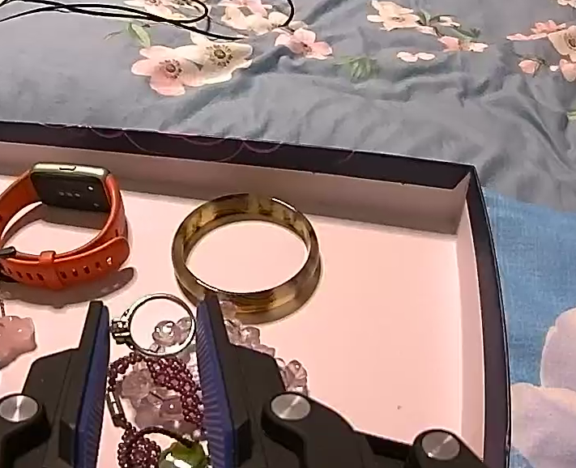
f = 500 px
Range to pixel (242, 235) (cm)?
~22.1 cm

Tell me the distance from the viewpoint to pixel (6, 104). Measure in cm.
~42.0 cm

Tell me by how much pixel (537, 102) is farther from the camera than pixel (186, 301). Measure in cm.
~31.9 cm

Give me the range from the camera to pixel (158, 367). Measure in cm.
~15.9 cm

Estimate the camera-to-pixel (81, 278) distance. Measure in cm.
~19.3 cm

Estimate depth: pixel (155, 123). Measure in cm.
~43.0 cm

